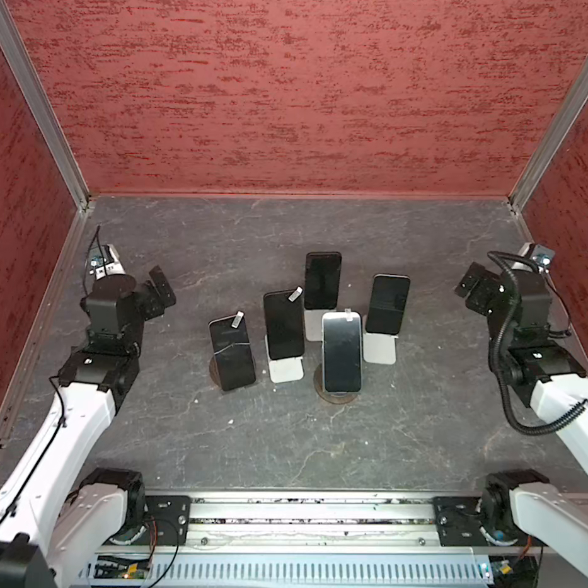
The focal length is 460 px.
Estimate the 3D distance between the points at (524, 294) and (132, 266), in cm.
83.8
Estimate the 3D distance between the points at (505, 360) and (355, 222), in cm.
62.1
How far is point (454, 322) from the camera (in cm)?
100.3
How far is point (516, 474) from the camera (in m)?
0.687
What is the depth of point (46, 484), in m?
0.449
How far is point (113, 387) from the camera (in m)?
0.565
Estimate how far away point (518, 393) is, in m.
0.599
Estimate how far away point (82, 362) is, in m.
0.586
